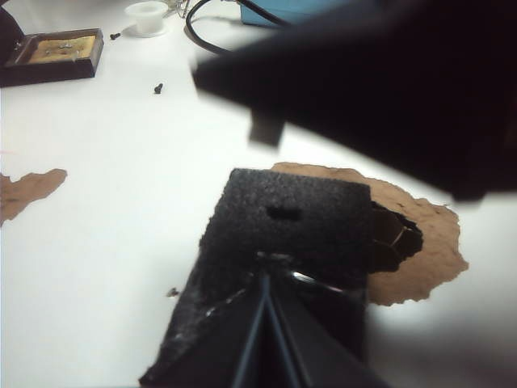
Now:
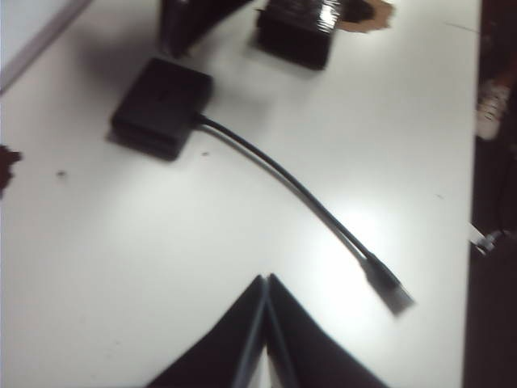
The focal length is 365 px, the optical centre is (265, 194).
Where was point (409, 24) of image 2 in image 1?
[473, 272]
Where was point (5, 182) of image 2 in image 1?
out of view
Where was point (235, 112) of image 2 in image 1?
out of view
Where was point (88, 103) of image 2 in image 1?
out of view
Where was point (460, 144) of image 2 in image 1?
out of view
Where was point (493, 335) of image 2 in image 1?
out of view
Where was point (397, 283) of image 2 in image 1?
out of view
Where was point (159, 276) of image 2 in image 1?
out of view
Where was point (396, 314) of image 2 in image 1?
out of view
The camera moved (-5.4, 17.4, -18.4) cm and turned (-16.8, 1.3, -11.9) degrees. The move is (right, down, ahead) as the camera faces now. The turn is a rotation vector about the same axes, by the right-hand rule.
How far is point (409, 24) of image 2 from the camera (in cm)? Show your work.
In image 1: (473, 272)
Lens distortion: small
Corrected for the turn = (473, 272) rotated by (16.8, -1.3, 11.9) degrees = (447, 203)
Shift in y = 203 - 24 = 179 px
Pixels from centre = 203 - 194 = 9 px
Depth = (focal length * move down - pixels from centre * move ahead) / shift = (365 * 17.4 - 9 * (-18.4)) / 179 = (6351 - (-165.6)) / 179 = 6516.6 / 179 = 36.4 cm
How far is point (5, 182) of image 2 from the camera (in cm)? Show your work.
In image 1: out of view, so can't triangulate
Depth by eye ~ 24.5 cm
